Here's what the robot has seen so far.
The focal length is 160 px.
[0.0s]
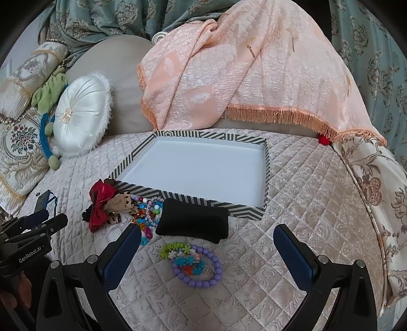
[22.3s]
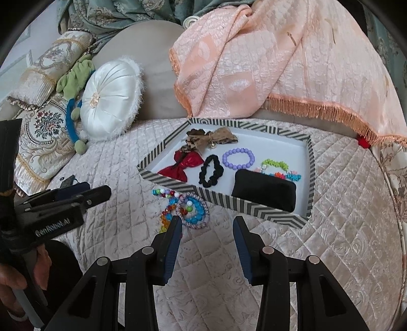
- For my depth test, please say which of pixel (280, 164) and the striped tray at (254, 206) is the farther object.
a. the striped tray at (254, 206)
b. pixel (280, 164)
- b. pixel (280, 164)
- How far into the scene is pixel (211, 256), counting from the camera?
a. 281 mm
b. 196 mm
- b. 196 mm
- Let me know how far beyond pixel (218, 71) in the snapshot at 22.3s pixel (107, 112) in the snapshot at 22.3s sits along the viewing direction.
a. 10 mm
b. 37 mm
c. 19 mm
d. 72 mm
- d. 72 mm
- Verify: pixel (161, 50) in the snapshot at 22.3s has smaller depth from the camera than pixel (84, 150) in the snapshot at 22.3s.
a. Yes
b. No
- a. Yes
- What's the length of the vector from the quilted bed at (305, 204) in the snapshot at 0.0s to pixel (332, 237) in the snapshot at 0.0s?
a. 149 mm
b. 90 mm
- b. 90 mm
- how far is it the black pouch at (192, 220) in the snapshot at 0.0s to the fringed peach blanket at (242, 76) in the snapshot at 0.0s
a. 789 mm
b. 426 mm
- b. 426 mm
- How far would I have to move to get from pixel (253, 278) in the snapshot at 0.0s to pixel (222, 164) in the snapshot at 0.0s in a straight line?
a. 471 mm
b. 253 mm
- b. 253 mm
